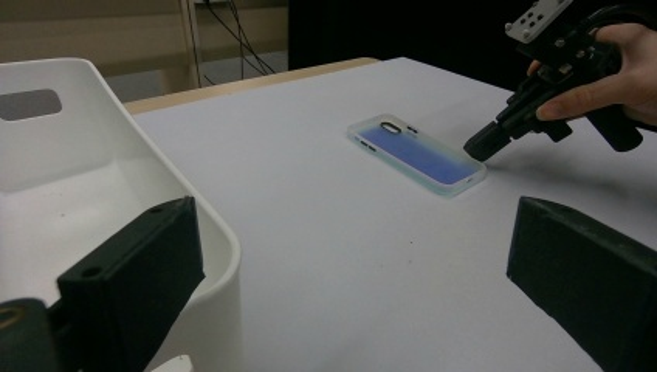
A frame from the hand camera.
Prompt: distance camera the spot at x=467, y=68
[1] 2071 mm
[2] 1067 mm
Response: 2

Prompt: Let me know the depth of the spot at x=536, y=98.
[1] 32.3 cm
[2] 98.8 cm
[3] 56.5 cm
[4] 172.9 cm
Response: 1

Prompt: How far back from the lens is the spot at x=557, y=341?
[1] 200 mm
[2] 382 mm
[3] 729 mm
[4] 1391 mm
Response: 1

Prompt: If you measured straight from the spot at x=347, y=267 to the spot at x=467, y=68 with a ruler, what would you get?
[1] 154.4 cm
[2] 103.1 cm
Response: 2

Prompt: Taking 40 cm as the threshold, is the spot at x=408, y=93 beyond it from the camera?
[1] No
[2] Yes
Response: 2

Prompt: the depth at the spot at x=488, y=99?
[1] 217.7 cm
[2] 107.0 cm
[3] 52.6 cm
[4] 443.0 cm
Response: 3

